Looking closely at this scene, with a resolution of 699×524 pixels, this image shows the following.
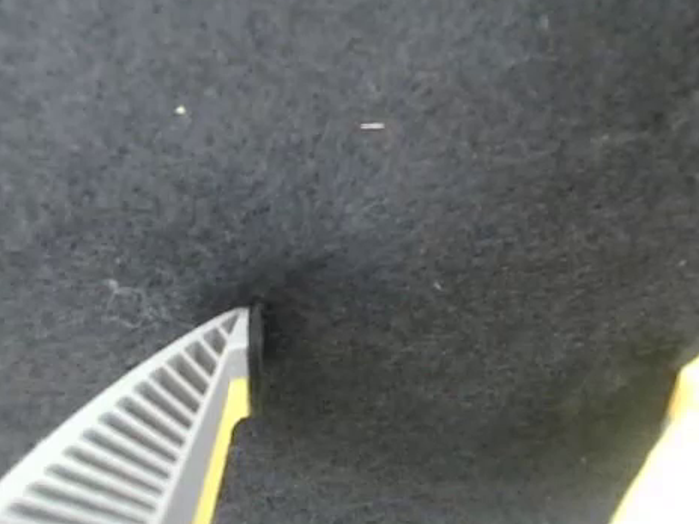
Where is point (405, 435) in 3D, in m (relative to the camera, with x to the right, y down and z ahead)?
(0.011, 0.033, 0.137)

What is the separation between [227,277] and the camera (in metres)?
0.121

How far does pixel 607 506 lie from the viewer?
0.149 m

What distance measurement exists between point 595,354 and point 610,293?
0.012 metres

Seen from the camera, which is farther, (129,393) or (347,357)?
(347,357)

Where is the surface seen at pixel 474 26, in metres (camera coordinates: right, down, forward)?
(0.018, -0.035, 0.102)

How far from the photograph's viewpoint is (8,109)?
0.103 m

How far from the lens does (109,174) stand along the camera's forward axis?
11.0cm

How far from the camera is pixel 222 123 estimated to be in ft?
0.352

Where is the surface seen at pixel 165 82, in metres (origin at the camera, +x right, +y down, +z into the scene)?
(-0.028, -0.028, 0.103)

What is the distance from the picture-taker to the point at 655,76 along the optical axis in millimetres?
107

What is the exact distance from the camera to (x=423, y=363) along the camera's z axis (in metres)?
0.129

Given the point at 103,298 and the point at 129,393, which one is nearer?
the point at 129,393

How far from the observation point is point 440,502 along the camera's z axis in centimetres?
14.7

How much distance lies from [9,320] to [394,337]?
2.81 inches

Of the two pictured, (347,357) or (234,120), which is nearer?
(234,120)

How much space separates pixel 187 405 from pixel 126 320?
0.100 ft

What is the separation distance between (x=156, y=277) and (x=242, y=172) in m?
0.026

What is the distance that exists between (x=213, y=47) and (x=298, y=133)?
0.019m

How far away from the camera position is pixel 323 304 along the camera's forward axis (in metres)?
0.123

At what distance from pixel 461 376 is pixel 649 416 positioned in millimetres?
37
